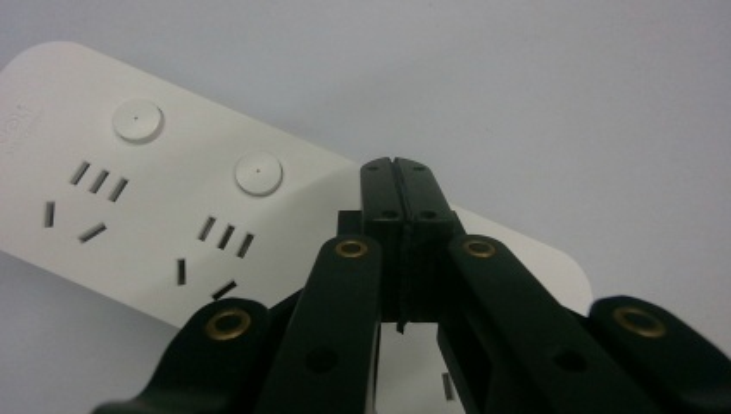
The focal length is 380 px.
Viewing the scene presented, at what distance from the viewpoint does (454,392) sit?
0.365ft

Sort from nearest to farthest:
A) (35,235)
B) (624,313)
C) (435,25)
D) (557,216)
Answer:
(624,313) → (35,235) → (557,216) → (435,25)

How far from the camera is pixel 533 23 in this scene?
0.637ft

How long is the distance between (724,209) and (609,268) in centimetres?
7.0

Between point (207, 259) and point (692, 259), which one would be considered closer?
point (207, 259)

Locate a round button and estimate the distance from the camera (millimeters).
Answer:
(259, 173), 120 millimeters

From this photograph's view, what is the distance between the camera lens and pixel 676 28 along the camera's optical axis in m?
0.204

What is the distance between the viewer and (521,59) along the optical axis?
0.612 ft

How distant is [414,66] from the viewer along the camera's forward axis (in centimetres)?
17.8

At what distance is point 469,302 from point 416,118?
119mm

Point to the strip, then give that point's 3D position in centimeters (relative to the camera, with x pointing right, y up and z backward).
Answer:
(156, 214), at (-6.4, -0.2, -11.4)

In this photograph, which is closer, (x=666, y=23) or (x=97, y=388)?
(x=97, y=388)

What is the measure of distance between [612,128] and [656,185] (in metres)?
0.033

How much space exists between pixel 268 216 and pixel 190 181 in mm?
27

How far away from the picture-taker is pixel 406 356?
113mm

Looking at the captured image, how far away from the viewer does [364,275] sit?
0.069 m

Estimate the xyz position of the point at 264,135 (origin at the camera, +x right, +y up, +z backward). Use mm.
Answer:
(-34, 24, -126)

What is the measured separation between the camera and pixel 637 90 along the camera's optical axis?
0.189m

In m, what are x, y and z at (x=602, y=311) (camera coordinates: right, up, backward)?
(0.040, -0.017, -0.062)
